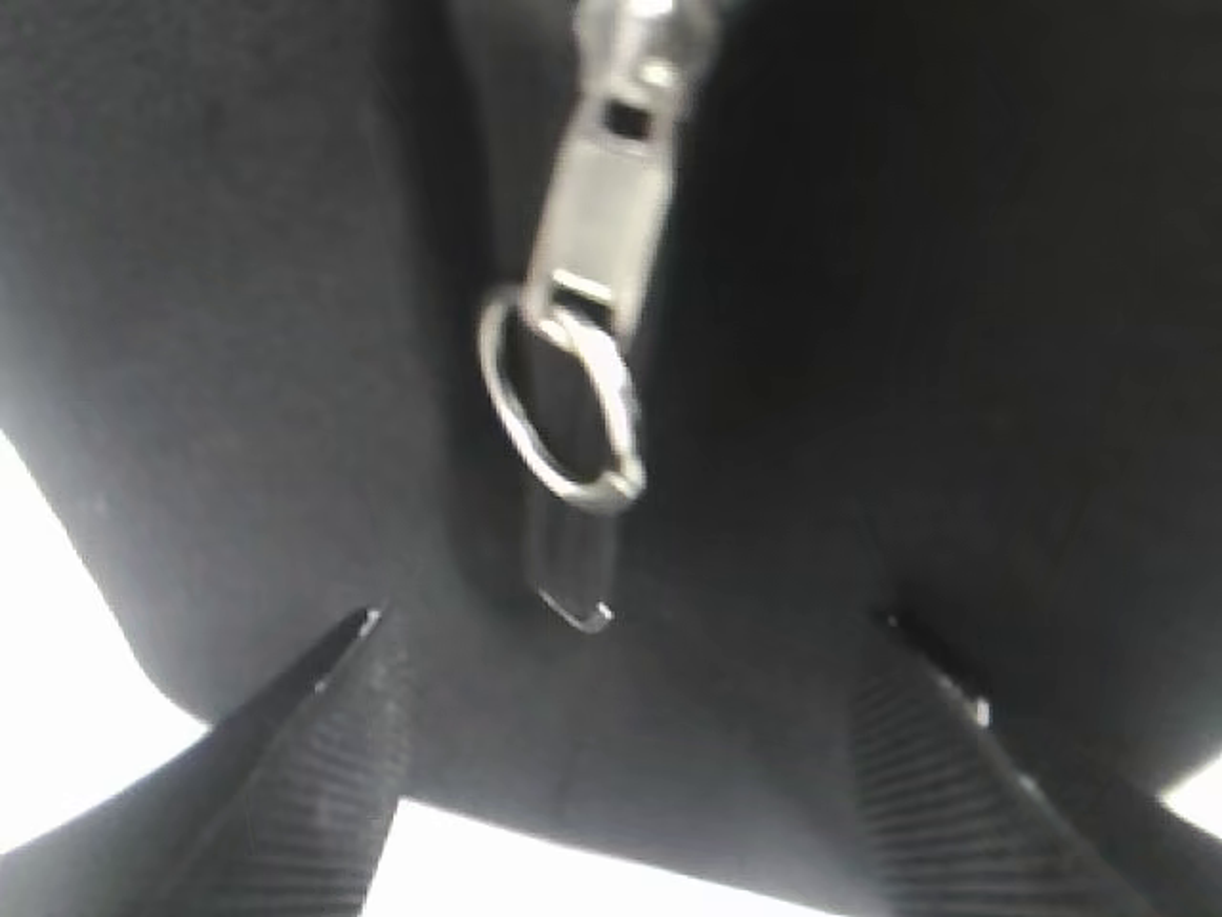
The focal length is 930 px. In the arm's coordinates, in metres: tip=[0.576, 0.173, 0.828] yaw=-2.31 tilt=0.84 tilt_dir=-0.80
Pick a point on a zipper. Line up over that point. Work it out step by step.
Zipper: pixel (592, 325)
Spot straight below the gripper: (625, 708)
Offset right in the image ≈ -0.007 m
Offset up in the image ≈ 0.030 m
Image right, in the arm's axes = (cos(yaw), sin(yaw)) = (cos(-2.31), sin(-2.31)) = (-0.674, -0.739)
Image up, in the arm's axes = (-sin(yaw), cos(yaw)) = (0.739, -0.674)
Move = offset right × image right + offset up × image up = -0.007 × (-0.674, -0.739) + 0.030 × (0.739, -0.674) = (0.027, -0.015) m
Target = tip + move = (0.576, 0.173) + (0.027, -0.015) = (0.603, 0.158) m
Distance to move = √(0.027² + (-0.015)²) = 0.031 m
Already lined up (within 0.02 m)? 0.031 ≥ 0.02, so no
